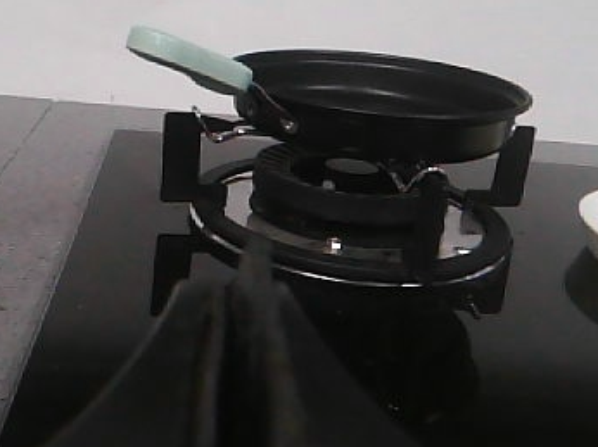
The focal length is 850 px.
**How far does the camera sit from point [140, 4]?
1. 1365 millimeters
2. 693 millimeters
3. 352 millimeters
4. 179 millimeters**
2.

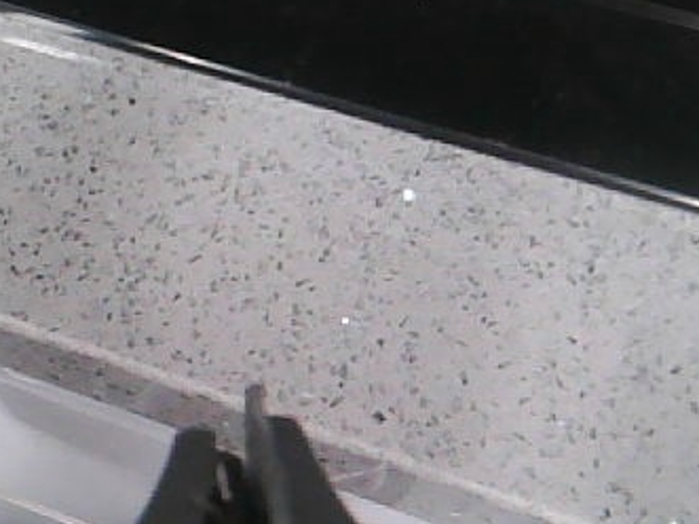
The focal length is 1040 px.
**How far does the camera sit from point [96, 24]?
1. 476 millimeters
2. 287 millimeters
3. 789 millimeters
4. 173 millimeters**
2.

